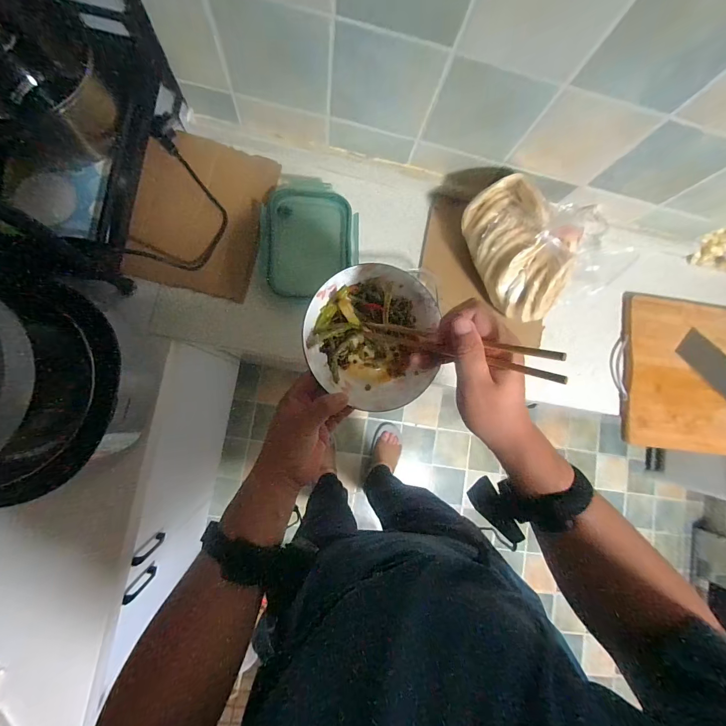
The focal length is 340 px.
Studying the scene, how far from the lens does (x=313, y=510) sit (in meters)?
1.087

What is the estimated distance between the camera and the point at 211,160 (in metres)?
0.608

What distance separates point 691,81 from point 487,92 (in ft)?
0.773

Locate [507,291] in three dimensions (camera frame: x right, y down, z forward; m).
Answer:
(0.245, -0.121, 0.586)

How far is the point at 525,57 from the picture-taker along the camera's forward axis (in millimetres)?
426

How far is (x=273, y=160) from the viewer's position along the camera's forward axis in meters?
0.637

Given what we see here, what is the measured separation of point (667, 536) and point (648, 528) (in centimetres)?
8.1

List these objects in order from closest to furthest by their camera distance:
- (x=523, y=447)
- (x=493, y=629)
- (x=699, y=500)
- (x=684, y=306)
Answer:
(x=523, y=447)
(x=493, y=629)
(x=684, y=306)
(x=699, y=500)

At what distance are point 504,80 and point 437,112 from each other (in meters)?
0.096

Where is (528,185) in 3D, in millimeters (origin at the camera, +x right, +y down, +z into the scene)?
(270, -288, 560)

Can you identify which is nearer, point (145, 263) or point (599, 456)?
point (145, 263)

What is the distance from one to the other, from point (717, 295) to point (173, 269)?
45.01 inches

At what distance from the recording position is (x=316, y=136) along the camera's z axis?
0.591 metres

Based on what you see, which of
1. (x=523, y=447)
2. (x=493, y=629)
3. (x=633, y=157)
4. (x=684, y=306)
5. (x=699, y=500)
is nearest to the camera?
(x=523, y=447)

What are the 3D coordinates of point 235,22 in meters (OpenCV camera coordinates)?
(-0.162, -0.432, 0.437)

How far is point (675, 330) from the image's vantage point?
0.704m

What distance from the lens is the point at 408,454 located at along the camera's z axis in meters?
1.494

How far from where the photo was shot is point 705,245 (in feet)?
2.346

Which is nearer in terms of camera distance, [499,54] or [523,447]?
[523,447]

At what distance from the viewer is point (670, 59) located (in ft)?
1.305

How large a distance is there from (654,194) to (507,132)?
301 millimetres

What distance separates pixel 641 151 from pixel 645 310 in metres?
0.310
